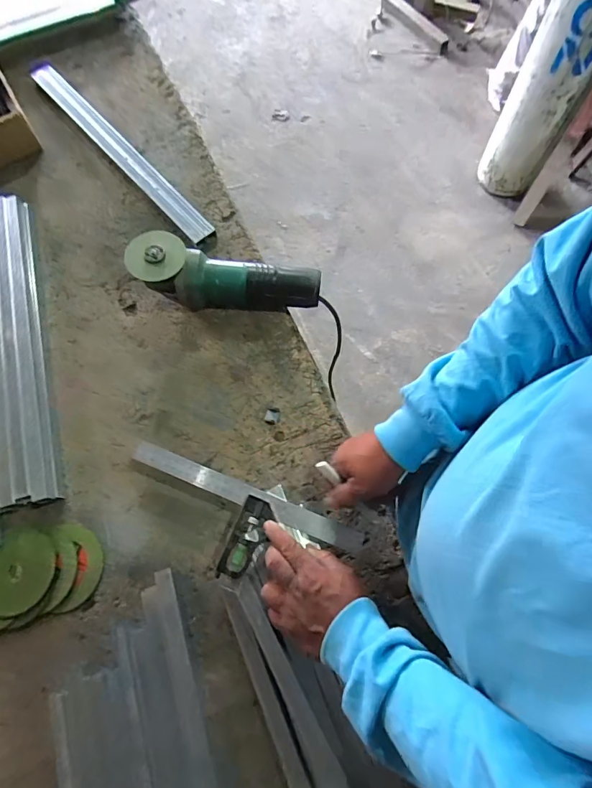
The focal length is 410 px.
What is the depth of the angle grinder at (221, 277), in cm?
61.3
